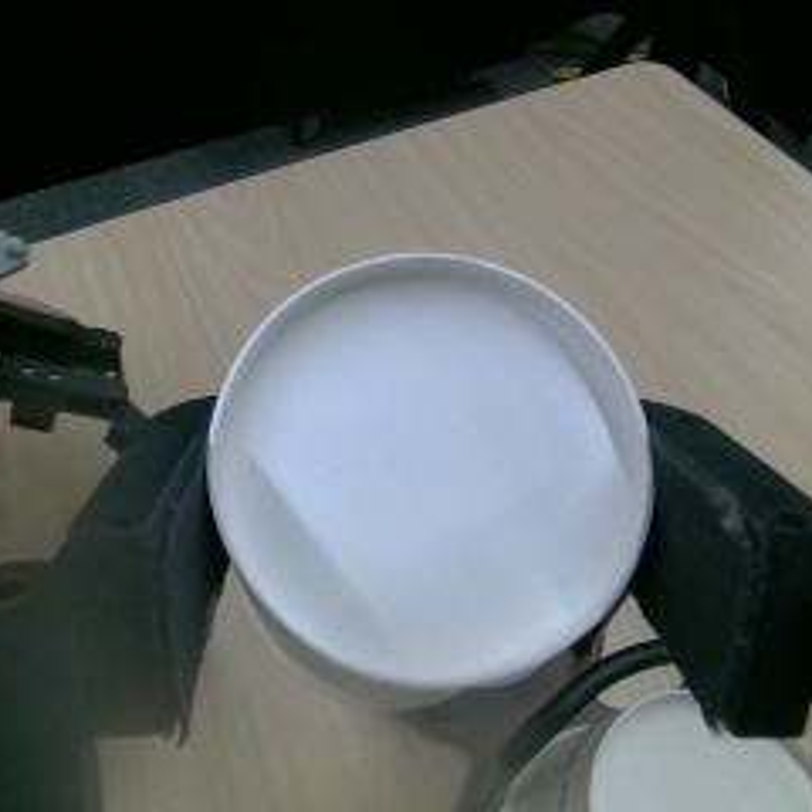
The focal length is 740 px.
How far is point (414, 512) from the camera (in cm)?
8.3
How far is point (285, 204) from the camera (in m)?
0.491
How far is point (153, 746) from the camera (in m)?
0.296
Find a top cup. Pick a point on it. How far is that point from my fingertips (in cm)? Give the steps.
Where the fingertips would meet: pixel (411, 448), depth ≈ 11.2 cm
Top cup: pixel (427, 465), depth ≈ 8.5 cm
Ahead = object depth - fingertip depth = 8.5 - 11.2 = -2.7 cm
Right of the fingertips ≈ 0.0 cm
Down from the fingertips ≈ 0.0 cm
Total distance = √(ahead² + right² + down²) = √((-2.7)² + 0.0² + 0.0²) = 2.7 cm
